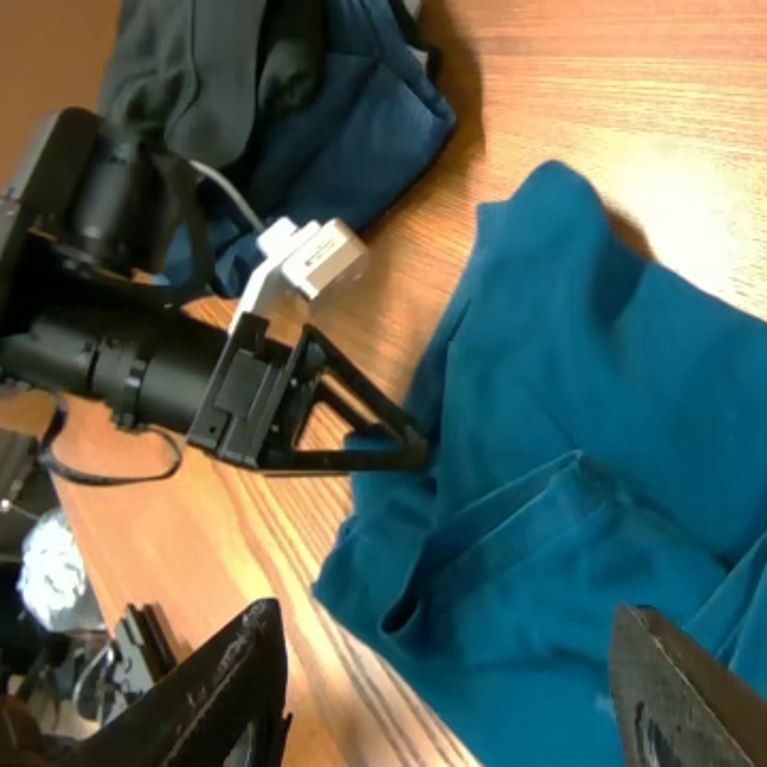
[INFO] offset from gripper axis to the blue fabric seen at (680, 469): 8.8 cm right and 8.0 cm down
